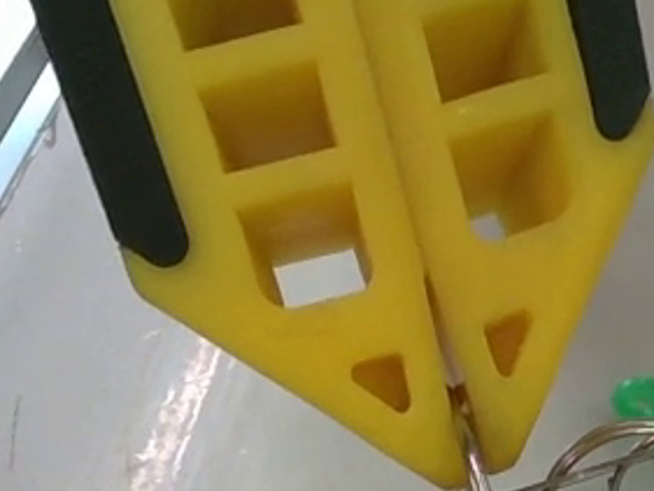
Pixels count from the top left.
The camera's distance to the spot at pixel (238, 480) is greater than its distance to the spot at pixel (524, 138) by 10.9 centimetres.
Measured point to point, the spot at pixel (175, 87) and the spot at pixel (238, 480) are 13.3 centimetres apart.
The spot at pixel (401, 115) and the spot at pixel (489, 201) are 2.1 centimetres apart.
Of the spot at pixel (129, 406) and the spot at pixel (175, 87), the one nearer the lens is the spot at pixel (175, 87).
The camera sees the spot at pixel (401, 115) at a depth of 8.3 centimetres.
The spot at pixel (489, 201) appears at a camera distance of 10.0 centimetres.
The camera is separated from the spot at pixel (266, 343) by 8.4 centimetres.
